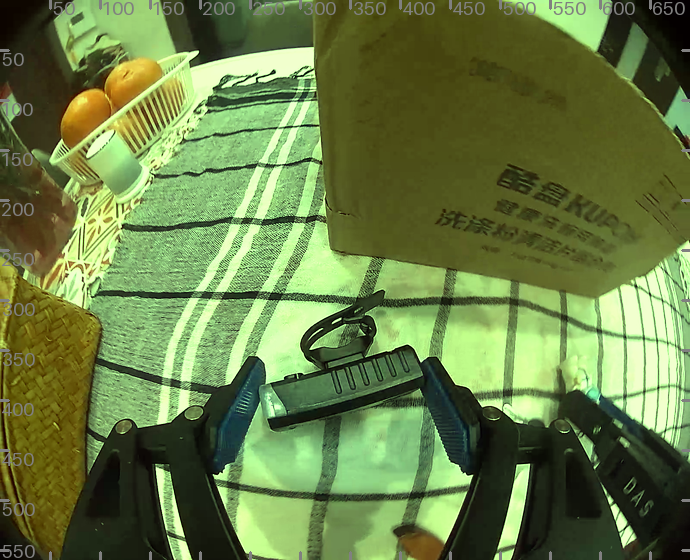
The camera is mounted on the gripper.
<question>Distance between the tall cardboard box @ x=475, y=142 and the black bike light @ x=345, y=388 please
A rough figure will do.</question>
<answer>I'd say 0.10 m.</answer>
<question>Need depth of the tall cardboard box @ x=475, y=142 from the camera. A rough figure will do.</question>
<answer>About 0.07 m from the camera.</answer>
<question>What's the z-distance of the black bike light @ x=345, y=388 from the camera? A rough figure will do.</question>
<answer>The depth is 0.10 m.</answer>
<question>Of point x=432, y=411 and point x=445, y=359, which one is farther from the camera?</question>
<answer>Point x=445, y=359 sits farther back.</answer>
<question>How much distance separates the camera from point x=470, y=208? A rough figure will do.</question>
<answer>Somewhere near 0.10 m.</answer>
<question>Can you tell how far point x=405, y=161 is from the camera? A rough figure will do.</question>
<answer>It's roughly 0.09 m from the lens.</answer>
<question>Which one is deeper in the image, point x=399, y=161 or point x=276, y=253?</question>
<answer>That's point x=276, y=253.</answer>
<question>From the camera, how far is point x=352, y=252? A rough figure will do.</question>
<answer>Looks like 0.16 m.</answer>
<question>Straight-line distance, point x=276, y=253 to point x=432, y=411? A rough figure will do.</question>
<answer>Around 0.13 m, point to point.</answer>
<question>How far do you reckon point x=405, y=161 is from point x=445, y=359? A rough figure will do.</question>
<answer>roughly 0.11 m</answer>
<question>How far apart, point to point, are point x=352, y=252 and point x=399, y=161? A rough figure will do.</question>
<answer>Around 0.08 m.</answer>
